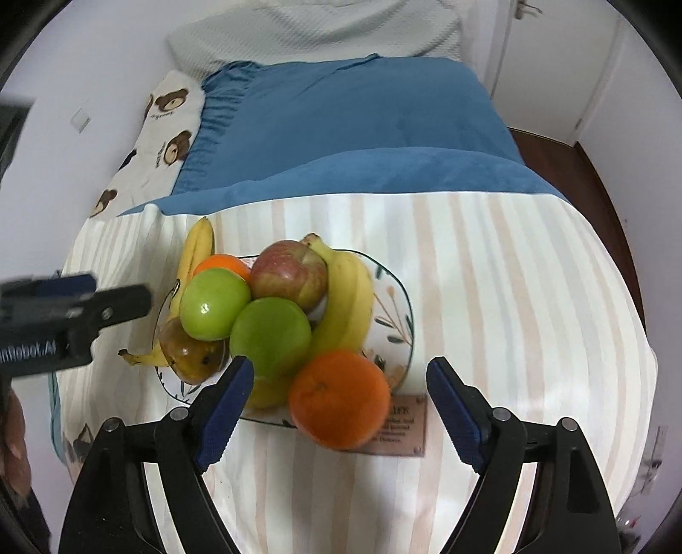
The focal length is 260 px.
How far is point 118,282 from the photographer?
0.260 meters

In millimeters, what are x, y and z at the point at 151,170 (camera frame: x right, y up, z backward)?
(-664, 415, -696)

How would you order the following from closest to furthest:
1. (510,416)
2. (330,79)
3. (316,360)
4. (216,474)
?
(510,416), (316,360), (216,474), (330,79)

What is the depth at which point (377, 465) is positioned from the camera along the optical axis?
0.163 meters

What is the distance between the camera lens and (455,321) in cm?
19.3

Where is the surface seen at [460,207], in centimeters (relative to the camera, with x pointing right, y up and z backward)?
(11.9, 7.8, -23.0)

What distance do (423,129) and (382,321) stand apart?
2.339ft

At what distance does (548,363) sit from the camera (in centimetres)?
15.6

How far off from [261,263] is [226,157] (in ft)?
2.385

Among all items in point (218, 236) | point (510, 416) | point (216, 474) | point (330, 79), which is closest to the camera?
point (510, 416)

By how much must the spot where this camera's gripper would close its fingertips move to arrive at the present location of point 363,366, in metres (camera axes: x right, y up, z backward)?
(0.014, -0.010, -0.022)

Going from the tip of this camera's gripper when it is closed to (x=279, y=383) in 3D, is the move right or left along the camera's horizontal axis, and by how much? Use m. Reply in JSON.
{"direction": "left", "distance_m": 0.044}

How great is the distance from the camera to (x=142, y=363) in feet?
0.659

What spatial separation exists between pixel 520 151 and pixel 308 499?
1.729 metres

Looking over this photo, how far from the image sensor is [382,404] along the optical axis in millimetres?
146

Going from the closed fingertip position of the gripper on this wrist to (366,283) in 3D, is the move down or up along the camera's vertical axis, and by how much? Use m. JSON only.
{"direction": "up", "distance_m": 0.040}

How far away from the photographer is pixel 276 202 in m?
0.258

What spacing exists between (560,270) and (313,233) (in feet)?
0.786

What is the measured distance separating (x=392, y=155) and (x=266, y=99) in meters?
0.855

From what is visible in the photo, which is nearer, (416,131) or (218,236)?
(218,236)

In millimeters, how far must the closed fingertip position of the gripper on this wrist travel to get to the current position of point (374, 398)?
36

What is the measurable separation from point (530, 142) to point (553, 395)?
5.653 feet

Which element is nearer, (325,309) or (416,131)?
(325,309)

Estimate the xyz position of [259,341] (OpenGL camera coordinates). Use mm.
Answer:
(-51, -35, -162)

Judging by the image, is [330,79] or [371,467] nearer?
[371,467]

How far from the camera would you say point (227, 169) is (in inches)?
27.84

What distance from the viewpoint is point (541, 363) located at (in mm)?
158
